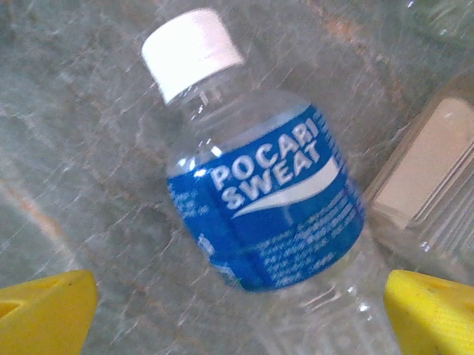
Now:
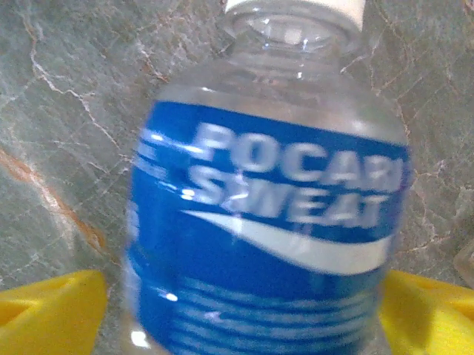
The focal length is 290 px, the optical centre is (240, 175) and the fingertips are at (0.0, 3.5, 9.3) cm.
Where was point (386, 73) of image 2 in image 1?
[262, 69]
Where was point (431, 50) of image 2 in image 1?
[294, 49]
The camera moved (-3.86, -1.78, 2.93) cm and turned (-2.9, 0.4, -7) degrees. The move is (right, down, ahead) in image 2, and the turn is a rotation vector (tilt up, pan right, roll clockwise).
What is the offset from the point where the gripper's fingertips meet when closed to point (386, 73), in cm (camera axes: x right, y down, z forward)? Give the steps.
Match in image 1: (262, 69)
Lens distortion: small
Corrected for the turn = (262, 69) rotated by (2.9, -0.4, 7) degrees = (274, 56)
Disparity in x = 274 - 386 = -112 px
Pixels from centre = 274 - 240 = 34 px
Depth = (focal length × move right - pixels from centre × move ahead) / disparity = (290 × (-3.86) - 34 × 2.93) / (-112) = (-1119.4 - 99.62) / (-112) = -1219.02 / (-112) = 10.9 cm
Right of the camera = (x - centre x) × depth / focal length = (386 - 240) × 10.9 / 290 = 5.5 cm
Down from the camera = (y - centre y) × depth / focal length = (73 - 175) × 10.9 / 290 = -3.8 cm
From the fingertips = (right, down, depth) - fingertips = (5.5, -3.8, 10.9) - (0.0, 3.5, 9.3) = (5.5, -7.3, 1.6) cm
Would the fingertips close on that exact spot? no
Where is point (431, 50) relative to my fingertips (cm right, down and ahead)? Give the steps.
Match in image 1: (294, 49)
Lens distortion: small
Corrected for the turn = (294, 49) rotated by (2.9, -0.4, 7) degrees = (309, 39)
Disparity in x = 309 - 431 = -122 px
Pixels from centre = 309 - 240 = 69 px
Depth = (focal length × move right - pixels from centre × move ahead) / disparity = (290 × (-3.86) - 69 × 2.93) / (-122) = (-1119.4 - 202.17) / (-122) = -1321.57 / (-122) = 10.8 cm
Right of the camera = (x - centre x) × depth / focal length = (431 - 240) × 10.8 / 290 = 7.1 cm
Down from the camera = (y - centre y) × depth / focal length = (50 - 175) × 10.8 / 290 = -4.7 cm
From the fingertips = (right, down, depth) - fingertips = (7.1, -4.7, 10.8) - (0.0, 3.5, 9.3) = (7.1, -8.2, 1.5) cm
Would the fingertips close on that exact spot? no
